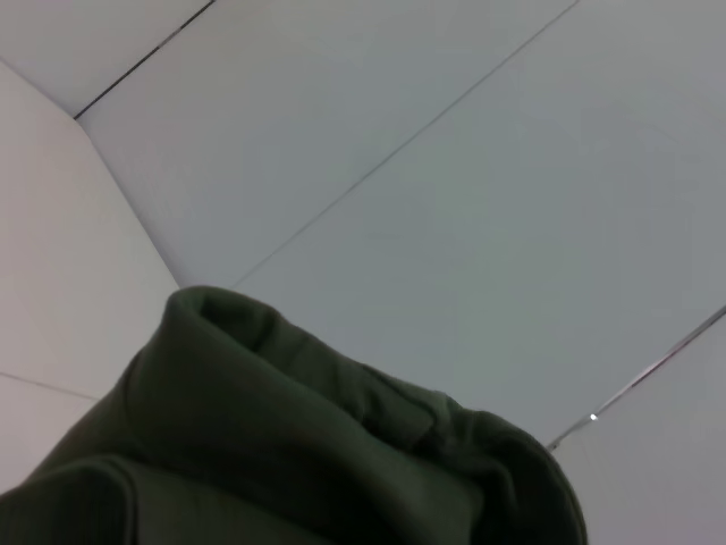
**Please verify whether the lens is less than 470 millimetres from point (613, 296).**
No.

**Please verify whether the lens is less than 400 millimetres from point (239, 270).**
No.

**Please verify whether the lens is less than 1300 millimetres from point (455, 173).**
Yes.

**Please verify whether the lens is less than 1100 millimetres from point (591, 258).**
Yes.

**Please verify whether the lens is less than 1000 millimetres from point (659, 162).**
Yes.

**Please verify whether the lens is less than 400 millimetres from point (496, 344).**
No.

